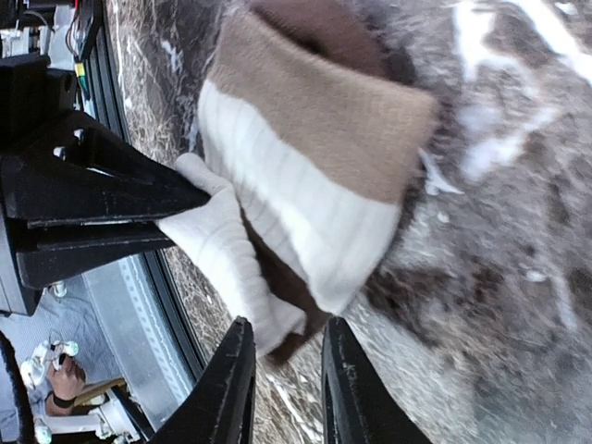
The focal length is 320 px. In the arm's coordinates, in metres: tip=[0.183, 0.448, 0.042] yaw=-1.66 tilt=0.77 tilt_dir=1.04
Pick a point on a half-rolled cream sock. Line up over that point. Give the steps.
Half-rolled cream sock: at (208, 231)
Where the gripper would land: (333, 306)
Offset right in the picture ≈ -0.046 m
Offset up in the picture ≈ 0.017 m
Picture right, in the arm's axes = (cos(yaw), sin(yaw)) = (cos(-1.66), sin(-1.66)) = (-0.089, -0.996)
Picture up, in the arm's axes = (-sin(yaw), cos(yaw)) = (0.996, -0.089)
Move = offset right × picture right + offset up × picture up = -0.046 × (-0.089, -0.996) + 0.017 × (0.996, -0.089) = (0.021, 0.044) m
Goal = tip + move = (0.183, 0.448) + (0.021, 0.044) = (0.204, 0.492) m
Distance to move = √(0.021² + 0.044²) = 0.049 m
Lined up before moving (within 0.02 m)? 0.049 ≥ 0.02, so no
